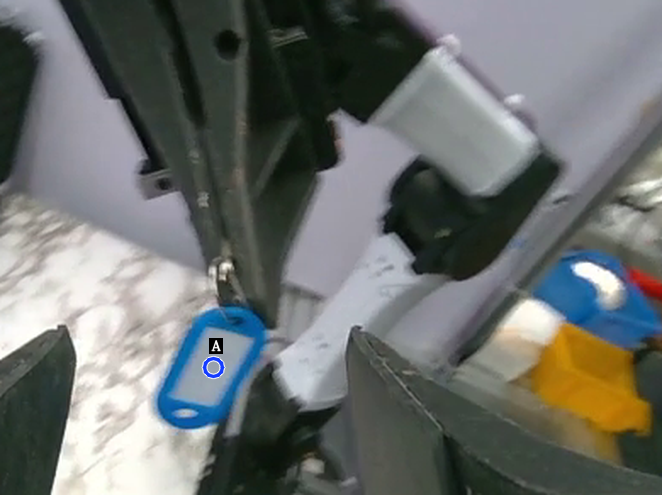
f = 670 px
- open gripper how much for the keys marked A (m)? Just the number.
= 0.020
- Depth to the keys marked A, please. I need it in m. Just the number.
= 0.189
